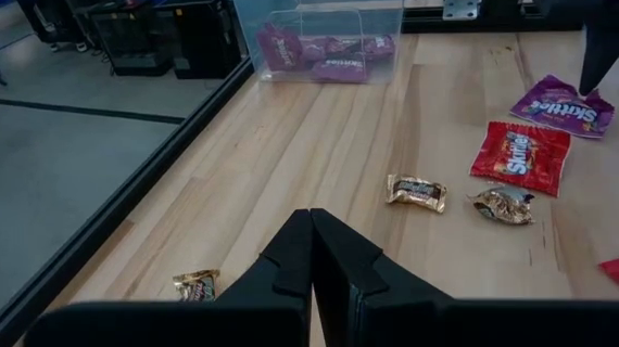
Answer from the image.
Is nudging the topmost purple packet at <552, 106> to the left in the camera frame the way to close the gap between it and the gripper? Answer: yes
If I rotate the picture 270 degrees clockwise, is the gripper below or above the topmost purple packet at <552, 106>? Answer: below
